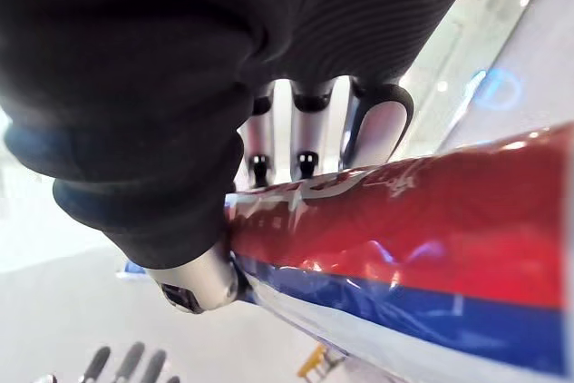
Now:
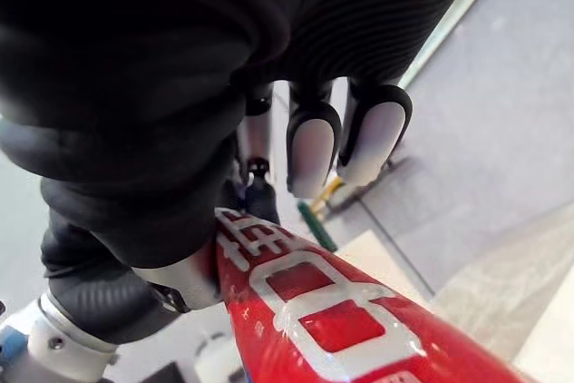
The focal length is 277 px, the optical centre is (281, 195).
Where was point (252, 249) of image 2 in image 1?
moved
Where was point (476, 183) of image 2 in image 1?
hidden
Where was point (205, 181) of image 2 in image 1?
on the gripper
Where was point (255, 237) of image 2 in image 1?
moved
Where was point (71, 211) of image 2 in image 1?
on the gripper
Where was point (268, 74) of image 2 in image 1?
on the gripper
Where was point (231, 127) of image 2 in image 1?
on the gripper
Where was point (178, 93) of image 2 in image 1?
on the gripper
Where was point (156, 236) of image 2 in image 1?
on the gripper
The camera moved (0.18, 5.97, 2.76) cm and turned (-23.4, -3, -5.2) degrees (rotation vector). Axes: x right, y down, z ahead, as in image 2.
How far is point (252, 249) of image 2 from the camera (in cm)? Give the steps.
In image 1: it moved, so can't triangulate
Estimated depth ≈ 8.3 cm
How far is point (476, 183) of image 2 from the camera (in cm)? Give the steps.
In image 1: hidden, so can't triangulate
Estimated depth ≈ 48.3 cm
